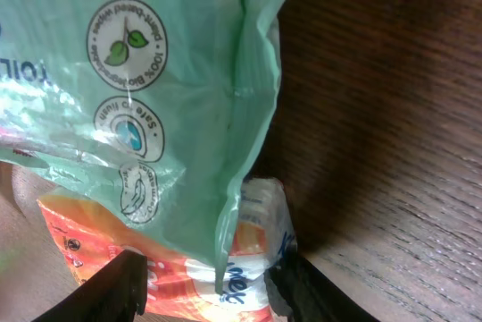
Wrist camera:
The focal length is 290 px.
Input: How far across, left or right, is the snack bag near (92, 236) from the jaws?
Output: About 3.6 cm to the left, I think.
